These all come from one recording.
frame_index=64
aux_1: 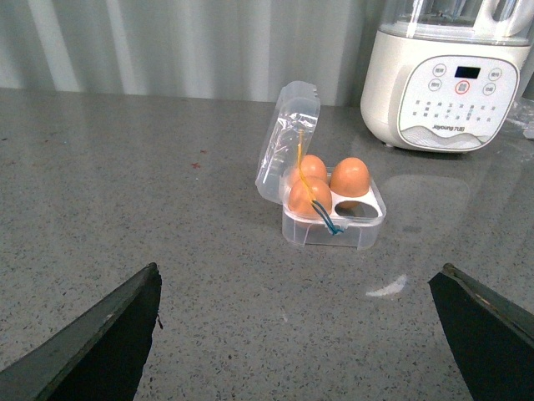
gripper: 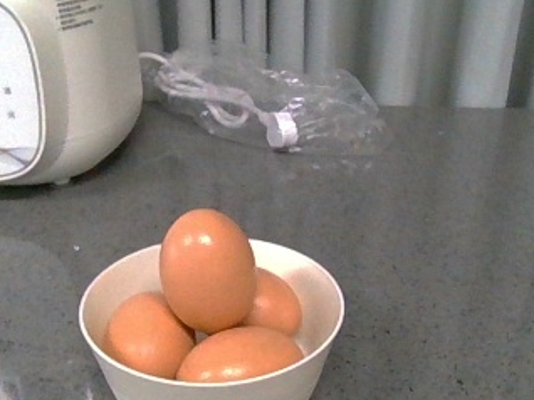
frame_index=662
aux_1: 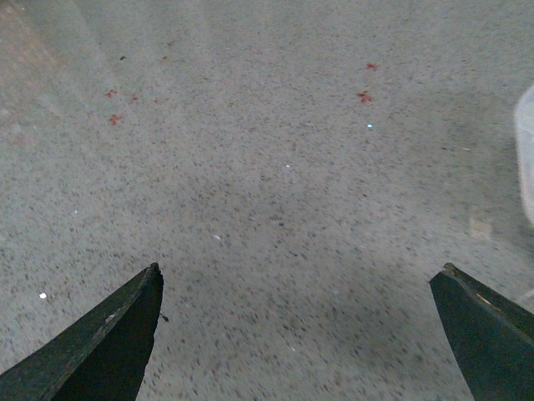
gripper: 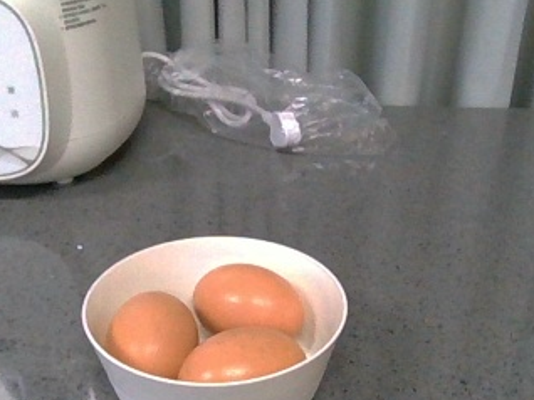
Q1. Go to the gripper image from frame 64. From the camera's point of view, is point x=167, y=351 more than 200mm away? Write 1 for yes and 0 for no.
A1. 1

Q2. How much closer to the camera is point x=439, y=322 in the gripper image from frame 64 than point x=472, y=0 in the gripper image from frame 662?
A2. 332mm

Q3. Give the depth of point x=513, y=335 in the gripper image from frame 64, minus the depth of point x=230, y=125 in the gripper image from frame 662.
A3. -272mm

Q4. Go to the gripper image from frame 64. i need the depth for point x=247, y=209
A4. 496mm

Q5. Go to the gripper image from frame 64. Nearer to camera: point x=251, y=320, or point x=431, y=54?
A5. Point x=251, y=320

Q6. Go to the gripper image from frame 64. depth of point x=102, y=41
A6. 498mm

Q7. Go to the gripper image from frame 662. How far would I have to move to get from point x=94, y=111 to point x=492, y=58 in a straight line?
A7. 425mm

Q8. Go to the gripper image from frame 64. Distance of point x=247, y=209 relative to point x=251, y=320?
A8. 190mm

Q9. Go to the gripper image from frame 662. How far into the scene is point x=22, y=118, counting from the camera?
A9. 460mm

